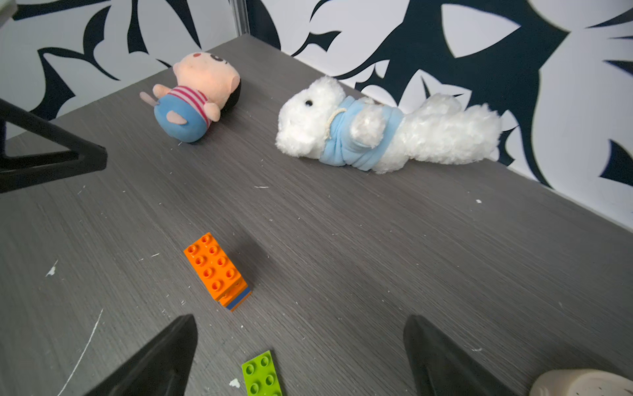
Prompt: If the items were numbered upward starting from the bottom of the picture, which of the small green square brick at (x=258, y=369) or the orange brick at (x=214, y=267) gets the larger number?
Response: The orange brick

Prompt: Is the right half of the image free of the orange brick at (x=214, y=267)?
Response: Yes

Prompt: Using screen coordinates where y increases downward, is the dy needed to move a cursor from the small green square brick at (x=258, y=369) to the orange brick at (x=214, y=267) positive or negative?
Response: Negative

